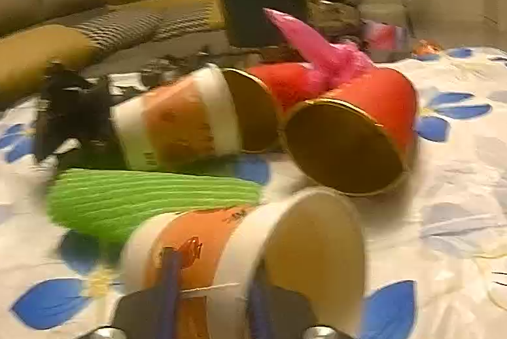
Measured along its longest side, the paper cup at (182, 123) is about 0.082 meters.
The estimated width of the paper cup at (182, 123) is 0.057 meters.
